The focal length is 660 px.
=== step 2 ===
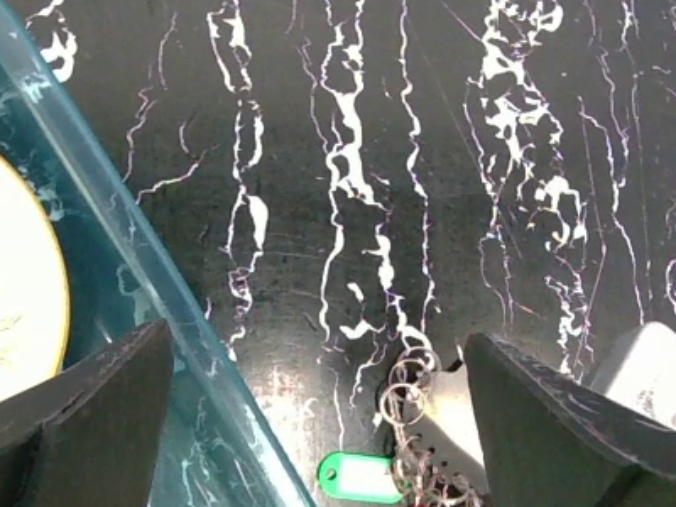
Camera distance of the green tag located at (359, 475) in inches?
13.4 in

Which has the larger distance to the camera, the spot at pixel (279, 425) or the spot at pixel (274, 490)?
the spot at pixel (279, 425)

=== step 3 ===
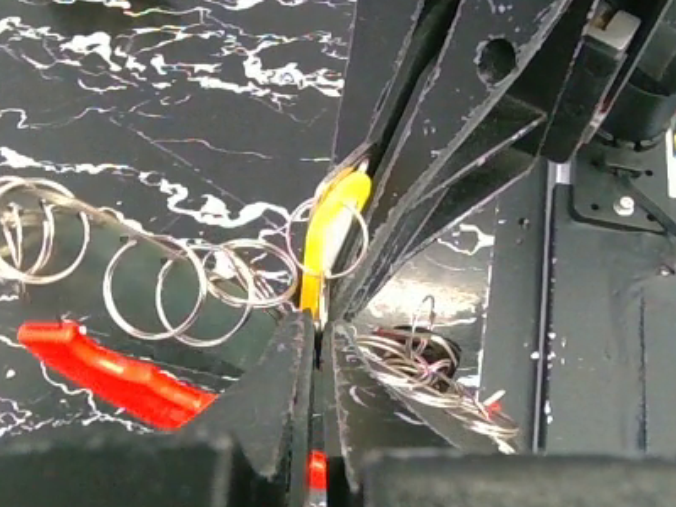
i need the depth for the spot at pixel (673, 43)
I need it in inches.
15.7 in

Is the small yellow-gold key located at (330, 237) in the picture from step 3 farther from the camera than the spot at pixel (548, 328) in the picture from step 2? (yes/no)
no

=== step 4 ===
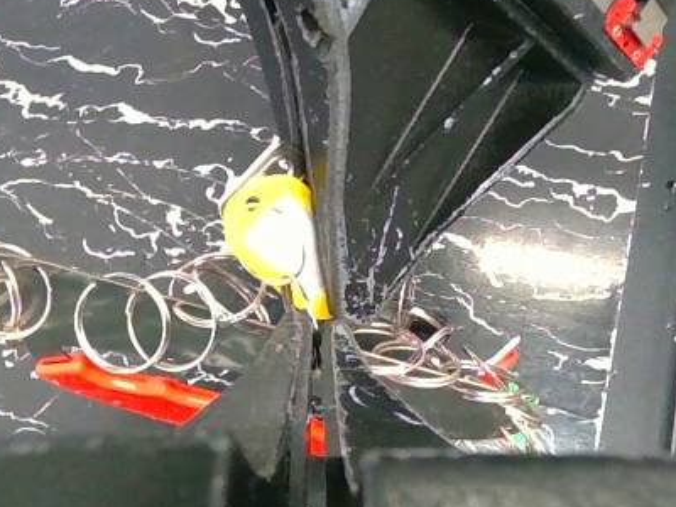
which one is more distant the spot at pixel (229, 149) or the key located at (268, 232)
the spot at pixel (229, 149)

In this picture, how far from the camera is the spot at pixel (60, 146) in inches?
19.2 in

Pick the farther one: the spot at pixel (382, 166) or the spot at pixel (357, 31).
the spot at pixel (382, 166)

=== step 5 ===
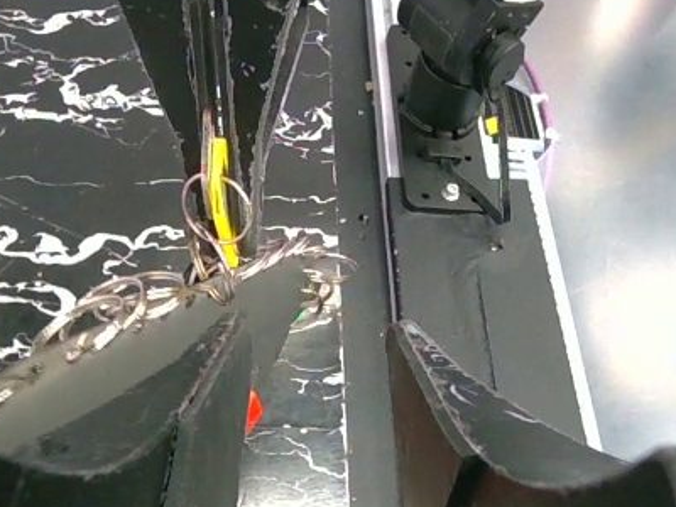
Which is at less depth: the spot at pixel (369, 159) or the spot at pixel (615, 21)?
the spot at pixel (369, 159)

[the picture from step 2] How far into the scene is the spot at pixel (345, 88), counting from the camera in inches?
14.3 in

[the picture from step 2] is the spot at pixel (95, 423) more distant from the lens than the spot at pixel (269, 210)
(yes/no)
no

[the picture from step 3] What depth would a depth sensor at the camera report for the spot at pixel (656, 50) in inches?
16.0 in

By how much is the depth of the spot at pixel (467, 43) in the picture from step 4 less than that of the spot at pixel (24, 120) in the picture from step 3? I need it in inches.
14.6 in

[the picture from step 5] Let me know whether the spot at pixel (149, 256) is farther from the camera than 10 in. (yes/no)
yes

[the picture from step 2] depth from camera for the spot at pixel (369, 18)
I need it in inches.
14.7 in

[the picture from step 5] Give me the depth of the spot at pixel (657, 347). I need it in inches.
19.2 in

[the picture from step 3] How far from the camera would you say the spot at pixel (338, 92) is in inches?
20.9 in

